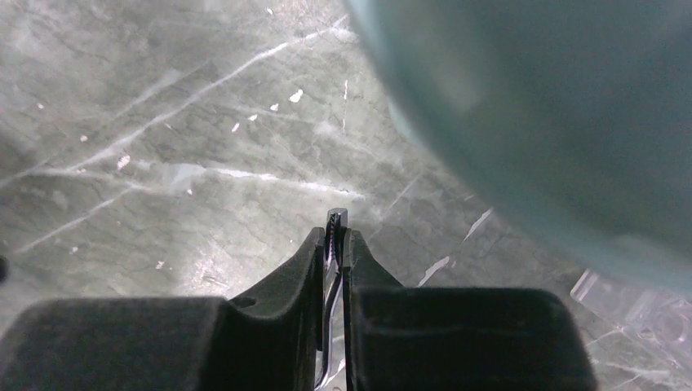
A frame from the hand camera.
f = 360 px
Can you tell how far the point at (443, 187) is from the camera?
0.16 m
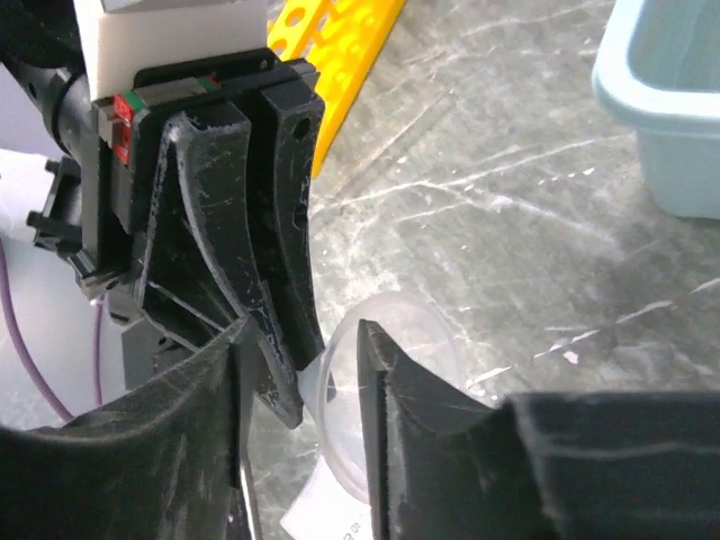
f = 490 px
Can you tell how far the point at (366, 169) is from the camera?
0.43 m
